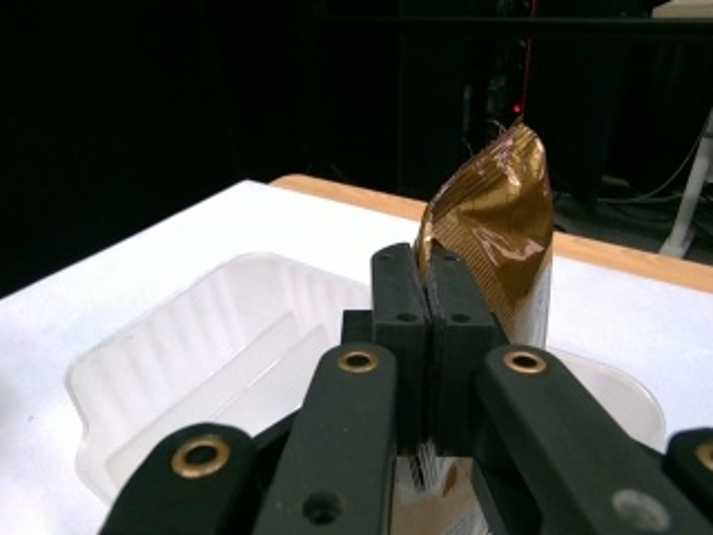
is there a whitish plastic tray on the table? yes, there's a whitish plastic tray on the left side of the table.
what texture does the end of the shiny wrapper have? fine ridged lines
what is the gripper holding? a shiny foil packet
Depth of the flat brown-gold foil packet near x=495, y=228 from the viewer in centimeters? Around 12 cm.
